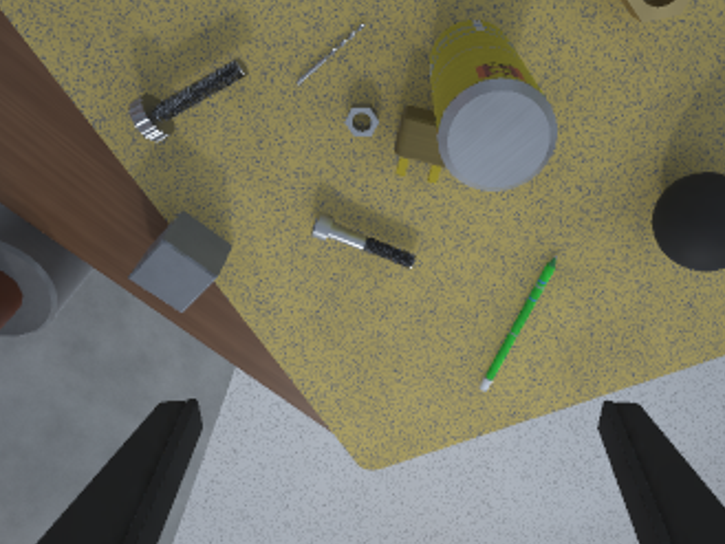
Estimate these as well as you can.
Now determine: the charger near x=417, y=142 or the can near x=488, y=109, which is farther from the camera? The charger.
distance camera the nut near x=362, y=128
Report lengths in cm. 39.0 centimeters.
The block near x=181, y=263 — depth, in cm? 41.3 centimeters.
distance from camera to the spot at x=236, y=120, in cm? 39.9 centimeters.
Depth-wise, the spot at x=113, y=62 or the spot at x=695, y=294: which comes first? The spot at x=113, y=62.
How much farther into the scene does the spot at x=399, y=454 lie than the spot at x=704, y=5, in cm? 23.8 centimeters.
